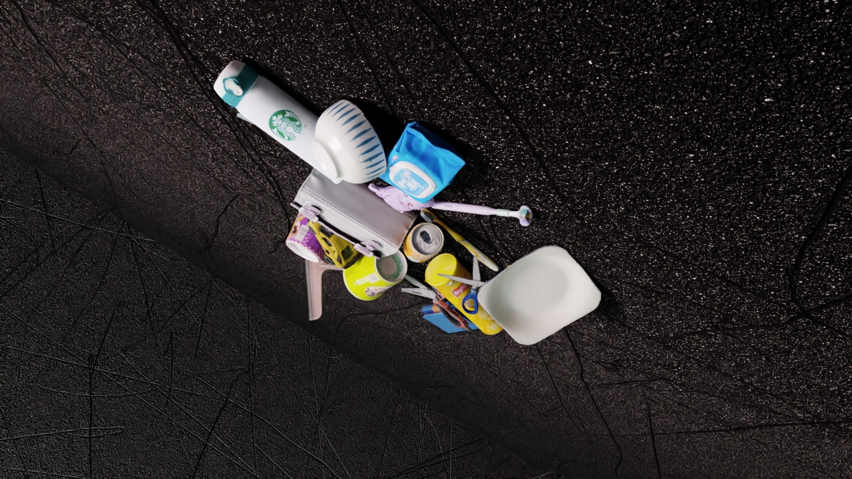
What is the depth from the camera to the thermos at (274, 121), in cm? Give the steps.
Edge pixels: (214, 89), (340, 178)
Real span across the view: about 22.8 cm
Span in the image = sqrt((340 - 214)^2 + (178 - 89)^2) = 154 px
Focal length: about 610 px
Distance = focal length * real span / span in the image = 610 * 22.8 / 154 = 90.3 cm
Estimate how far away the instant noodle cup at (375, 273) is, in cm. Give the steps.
Edge pixels: (349, 292), (404, 255)
Real span across the view: about 14.1 cm
Span in the image = sqrt((404 - 349)^2 + (292 - 255)^2) = 66 px
Distance = focal length * real span / span in the image = 610 * 14.1 / 66 = 130.3 cm
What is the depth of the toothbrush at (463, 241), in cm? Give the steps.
Edge pixels: (422, 209), (497, 271)
Real span across the view: about 16.8 cm
Span in the image = sqrt((497 - 422)^2 + (271 - 209)^2) = 97 px
Distance = focal length * real span / span in the image = 610 * 16.8 / 97 = 105.6 cm
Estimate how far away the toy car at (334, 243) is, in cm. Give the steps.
Edge pixels: (308, 223), (360, 255)
Real span across the view: about 12.4 cm
Span in the image = sqrt((360 - 308)^2 + (255 - 223)^2) = 61 px
Distance = focal length * real span / span in the image = 610 * 12.4 / 61 = 124.0 cm
